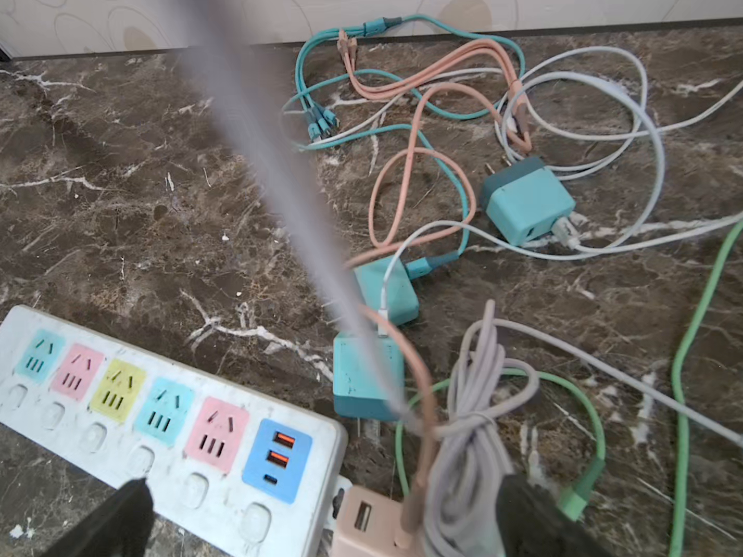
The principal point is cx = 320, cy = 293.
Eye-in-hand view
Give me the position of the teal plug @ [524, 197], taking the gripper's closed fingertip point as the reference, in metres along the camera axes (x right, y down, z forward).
0.132, -0.111, 0.135

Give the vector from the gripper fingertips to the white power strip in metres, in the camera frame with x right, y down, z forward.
-0.050, 0.038, 0.110

